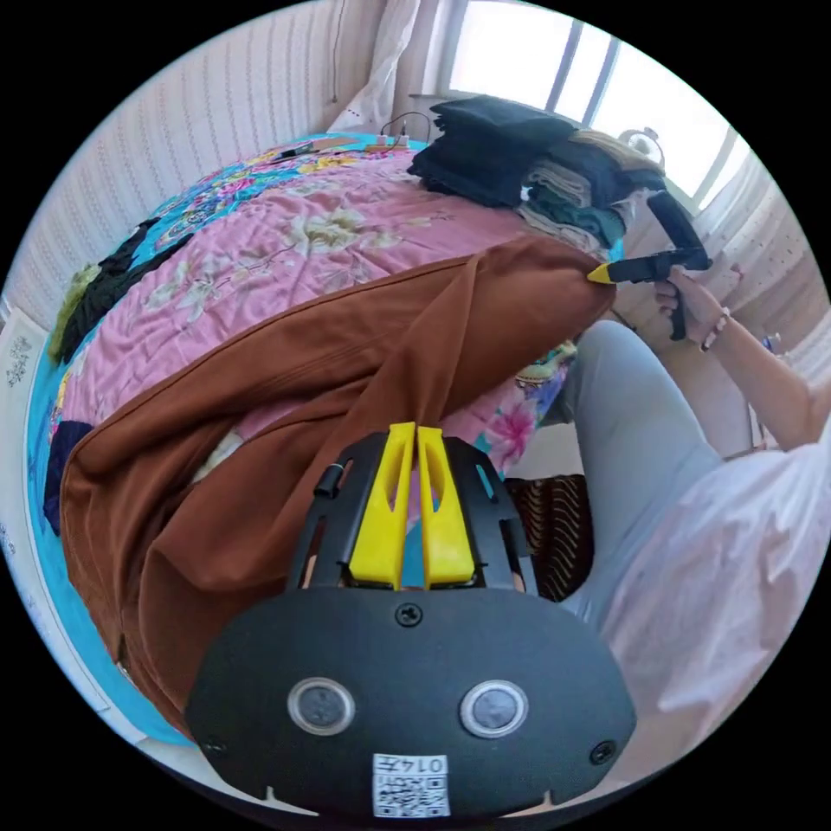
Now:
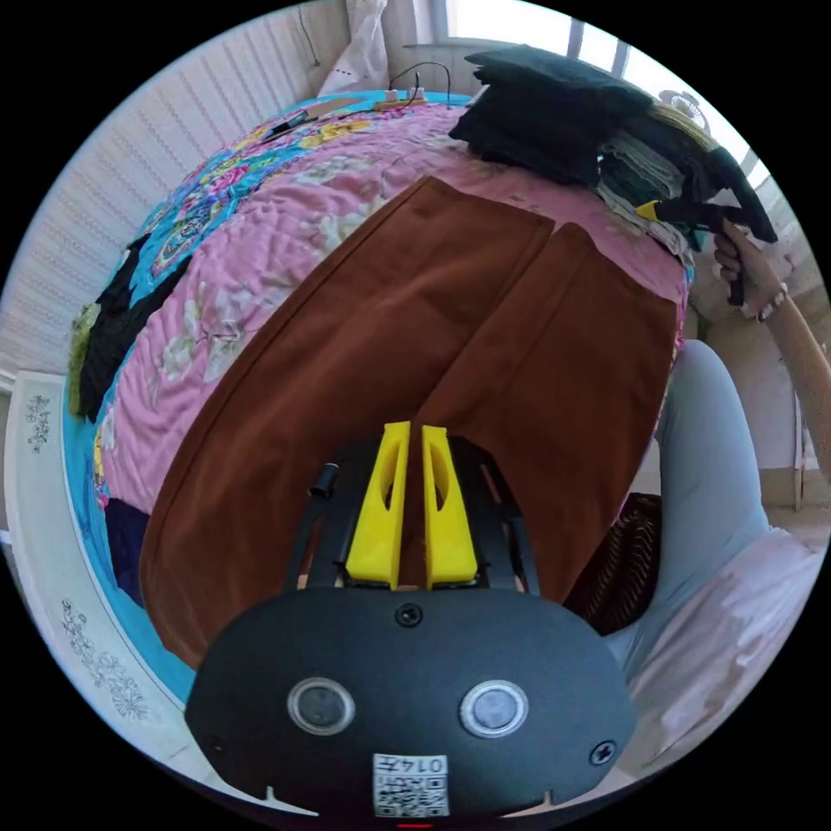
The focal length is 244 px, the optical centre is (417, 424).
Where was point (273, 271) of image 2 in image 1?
[251, 246]
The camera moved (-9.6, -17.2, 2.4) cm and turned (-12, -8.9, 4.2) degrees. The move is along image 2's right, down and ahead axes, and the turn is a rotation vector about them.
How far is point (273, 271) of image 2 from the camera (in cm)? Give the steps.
Match in image 1: (251, 246)
Lens distortion: too large to triangulate
Depth by eye ≈ 29.2 cm
